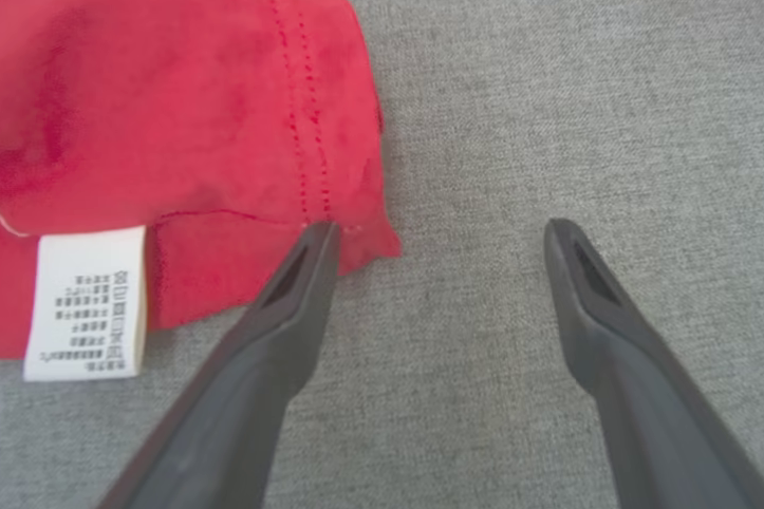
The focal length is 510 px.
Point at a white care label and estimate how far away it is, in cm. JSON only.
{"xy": [87, 302], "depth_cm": 11.1}
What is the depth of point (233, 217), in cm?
12.2
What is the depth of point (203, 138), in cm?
11.2
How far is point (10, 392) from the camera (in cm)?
12.0
